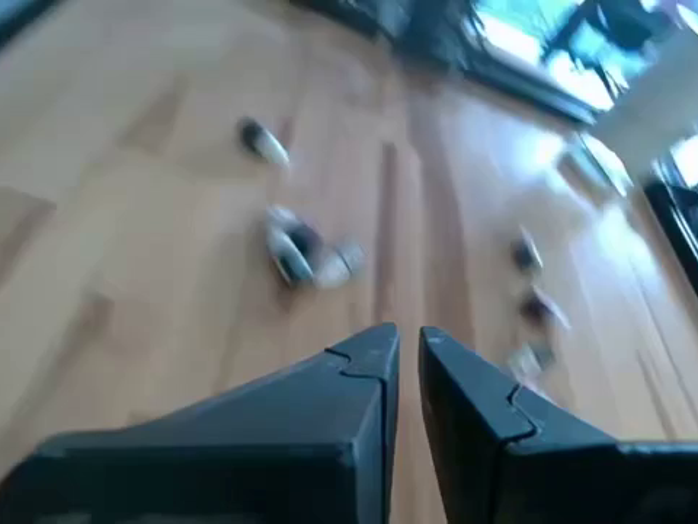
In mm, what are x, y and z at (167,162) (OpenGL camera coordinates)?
(-137, 76, -364)

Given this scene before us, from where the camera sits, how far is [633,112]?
0.544 meters

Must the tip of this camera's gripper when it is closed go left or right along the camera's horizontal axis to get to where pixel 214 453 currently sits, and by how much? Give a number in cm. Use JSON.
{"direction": "left", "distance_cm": 2.5}

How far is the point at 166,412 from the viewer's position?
0.837ft

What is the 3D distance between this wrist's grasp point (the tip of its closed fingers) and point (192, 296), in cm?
22.5

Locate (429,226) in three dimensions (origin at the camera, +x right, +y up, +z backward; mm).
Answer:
(75, 33, -433)

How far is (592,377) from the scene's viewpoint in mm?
390

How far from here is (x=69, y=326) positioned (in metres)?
0.264

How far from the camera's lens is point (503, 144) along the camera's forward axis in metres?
0.583

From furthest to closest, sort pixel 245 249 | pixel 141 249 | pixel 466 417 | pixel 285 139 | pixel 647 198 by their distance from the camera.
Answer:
pixel 647 198, pixel 285 139, pixel 245 249, pixel 141 249, pixel 466 417

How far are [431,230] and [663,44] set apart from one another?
36.2 cm

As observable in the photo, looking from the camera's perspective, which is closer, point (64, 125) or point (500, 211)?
point (64, 125)

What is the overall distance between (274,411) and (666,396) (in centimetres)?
46.7

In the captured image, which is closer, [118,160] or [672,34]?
[118,160]

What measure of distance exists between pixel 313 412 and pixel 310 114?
440mm

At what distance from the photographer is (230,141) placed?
0.404 m

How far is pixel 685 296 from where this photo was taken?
1.727ft

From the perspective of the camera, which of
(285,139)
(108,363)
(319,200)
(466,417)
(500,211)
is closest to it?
(466,417)

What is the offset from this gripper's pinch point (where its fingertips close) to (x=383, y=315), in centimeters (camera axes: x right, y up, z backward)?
(1.0, -2.0, -24.1)

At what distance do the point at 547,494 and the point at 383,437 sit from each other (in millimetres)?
28

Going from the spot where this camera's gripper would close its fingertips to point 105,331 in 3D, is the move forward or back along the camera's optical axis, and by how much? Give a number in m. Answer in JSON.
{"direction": "forward", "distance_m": 0.162}

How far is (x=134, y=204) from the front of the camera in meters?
0.329

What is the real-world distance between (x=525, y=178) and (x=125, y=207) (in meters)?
0.432

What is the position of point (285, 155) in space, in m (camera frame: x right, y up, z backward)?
(-0.055, 0.094, -0.417)

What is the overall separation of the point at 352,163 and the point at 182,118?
153 mm

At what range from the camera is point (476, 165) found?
0.529 metres

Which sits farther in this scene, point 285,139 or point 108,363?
point 285,139
